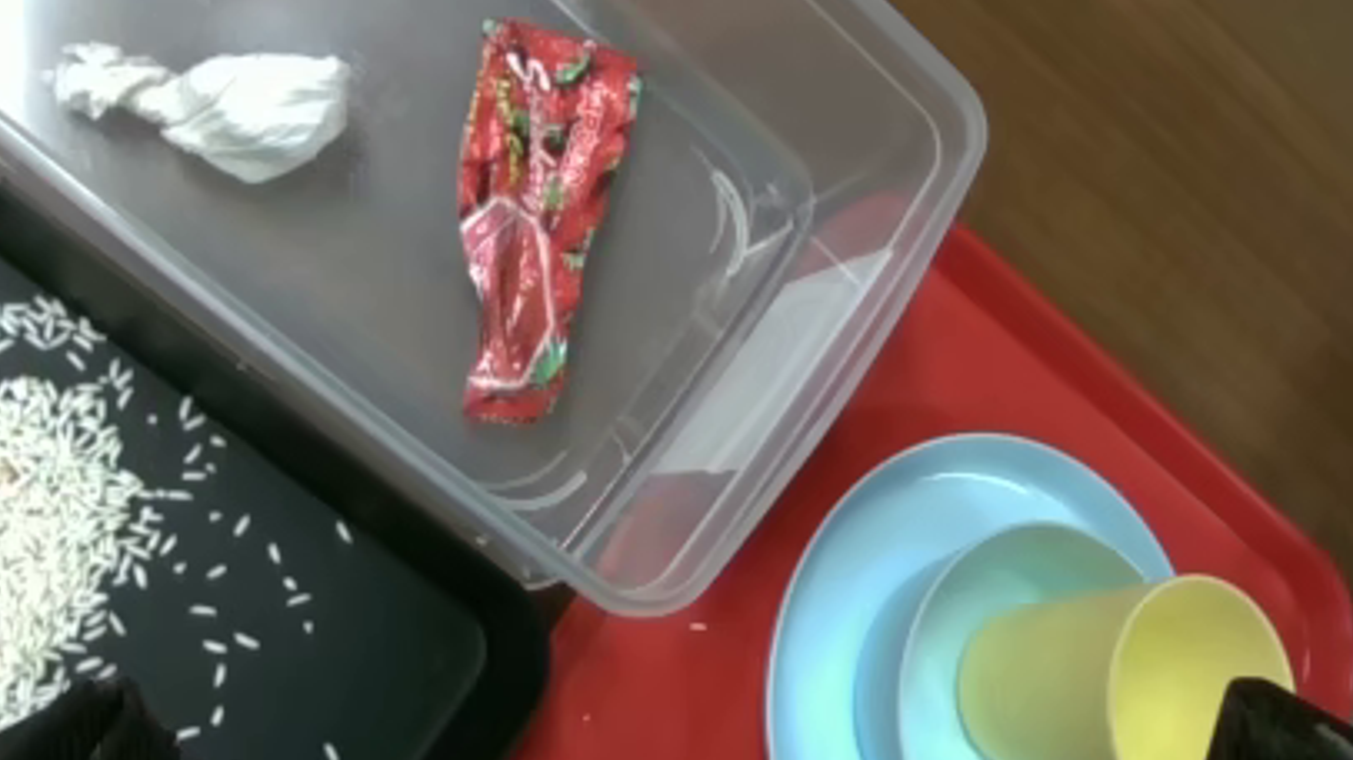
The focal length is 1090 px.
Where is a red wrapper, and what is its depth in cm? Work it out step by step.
Position in the image: (551, 111)
Endpoints: (485, 417), (568, 36)
Apparent size = √((568 − 485)² + (417 − 36)²) = 390 px
True size ≈ 13.2 cm
Depth = focal length × true size / apparent size = 1090 × 13.2 / 390 = 36.9 cm
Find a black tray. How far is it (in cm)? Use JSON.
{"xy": [411, 678], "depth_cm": 31.9}
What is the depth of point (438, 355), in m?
0.34
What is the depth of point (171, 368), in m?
0.31
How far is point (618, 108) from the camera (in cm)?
36.3
